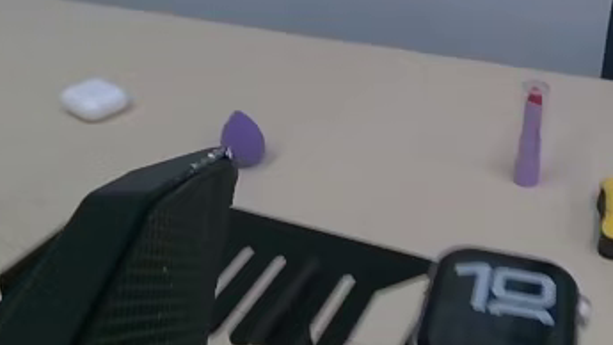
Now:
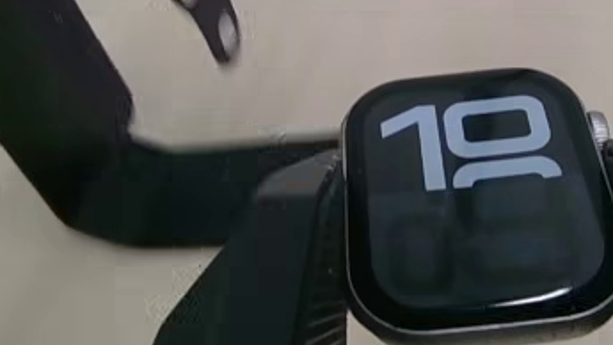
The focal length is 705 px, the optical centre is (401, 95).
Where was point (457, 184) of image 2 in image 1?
moved
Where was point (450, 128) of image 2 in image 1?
moved
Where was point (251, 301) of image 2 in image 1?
on the gripper
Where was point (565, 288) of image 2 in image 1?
on the gripper
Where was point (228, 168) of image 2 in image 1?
out of view
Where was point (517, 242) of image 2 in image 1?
on the gripper
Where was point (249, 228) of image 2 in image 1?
on the gripper
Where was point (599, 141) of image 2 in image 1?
on the gripper
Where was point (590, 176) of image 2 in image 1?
on the gripper
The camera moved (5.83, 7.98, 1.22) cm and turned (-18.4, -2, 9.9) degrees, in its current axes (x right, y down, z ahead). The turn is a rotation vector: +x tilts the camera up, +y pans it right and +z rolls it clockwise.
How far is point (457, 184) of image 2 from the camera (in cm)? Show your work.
Match in image 1: it moved, so can't triangulate
Depth by eye ≈ 9.4 cm
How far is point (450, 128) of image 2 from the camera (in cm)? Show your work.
Match in image 1: it moved, so can't triangulate
Depth by eye ≈ 10.0 cm
